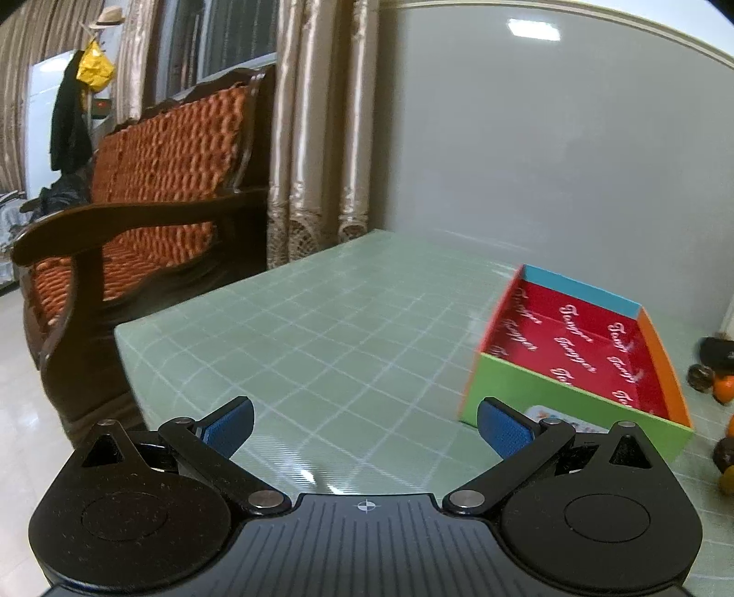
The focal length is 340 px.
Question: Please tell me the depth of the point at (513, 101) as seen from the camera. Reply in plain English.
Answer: The estimated depth of the point at (513, 101) from the camera is 0.489 m.

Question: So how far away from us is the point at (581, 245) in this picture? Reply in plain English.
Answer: The depth of the point at (581, 245) is 0.516 m.

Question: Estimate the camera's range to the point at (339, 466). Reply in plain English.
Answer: Measured from the camera, the point at (339, 466) is 0.180 m away.

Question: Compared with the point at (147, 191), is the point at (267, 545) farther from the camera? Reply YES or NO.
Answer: NO

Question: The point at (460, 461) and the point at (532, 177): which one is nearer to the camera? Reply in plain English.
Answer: Of the point at (460, 461) and the point at (532, 177), the shallower in depth is the point at (460, 461).

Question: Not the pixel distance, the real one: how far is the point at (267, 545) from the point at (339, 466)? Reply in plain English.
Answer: Measured point to point, the point at (267, 545) and the point at (339, 466) are 0.140 m apart.

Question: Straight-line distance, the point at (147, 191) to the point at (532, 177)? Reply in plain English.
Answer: Taking depth into account, the point at (147, 191) and the point at (532, 177) are 1.108 m apart.

